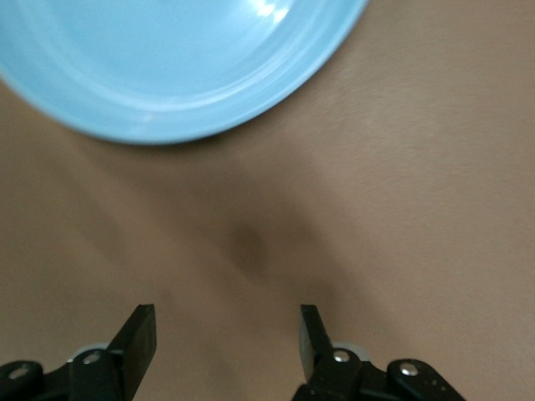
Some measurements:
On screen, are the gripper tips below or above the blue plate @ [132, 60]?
The gripper tips appear below the blue plate @ [132, 60] in the image.
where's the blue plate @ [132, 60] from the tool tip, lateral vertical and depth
I'd say 4.6 cm left, 12.4 cm up and 1.6 cm forward.
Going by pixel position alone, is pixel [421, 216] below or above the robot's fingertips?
In the picture, pixel [421, 216] is above the robot's fingertips.
